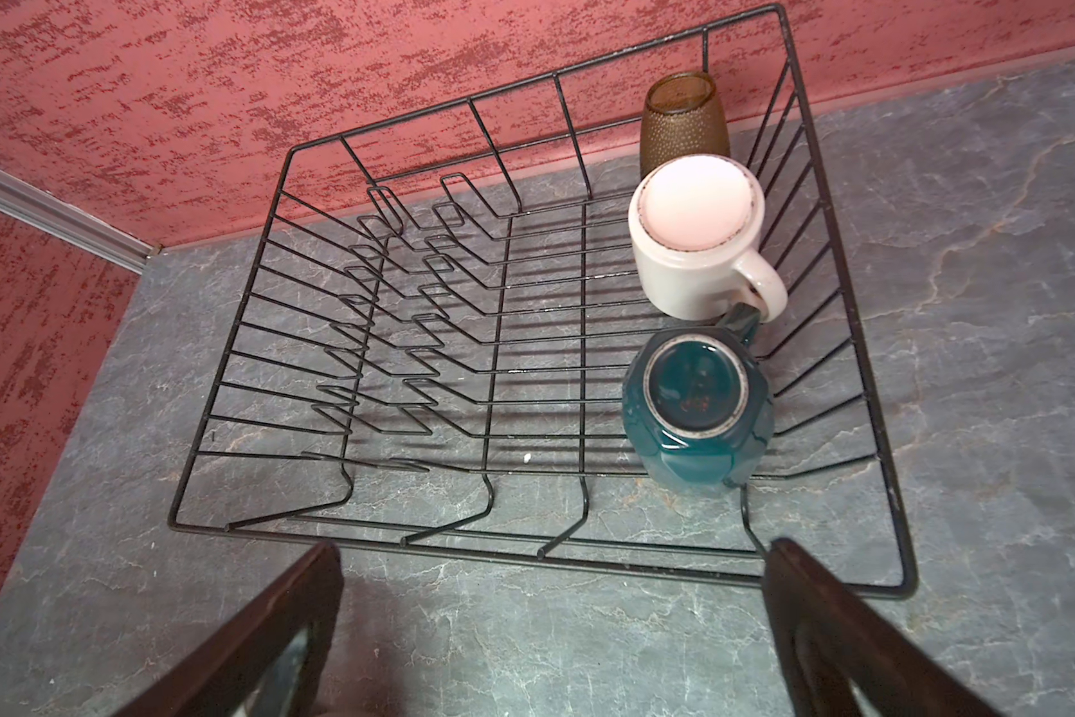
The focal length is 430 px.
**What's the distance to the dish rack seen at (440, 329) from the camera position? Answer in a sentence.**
The distance from the camera to the dish rack seen at (440, 329) is 43.6 cm.

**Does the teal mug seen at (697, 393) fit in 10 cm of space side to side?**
yes

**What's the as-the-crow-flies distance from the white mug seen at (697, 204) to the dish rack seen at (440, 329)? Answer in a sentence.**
Going straight from the white mug seen at (697, 204) to the dish rack seen at (440, 329) covers 27.0 cm.

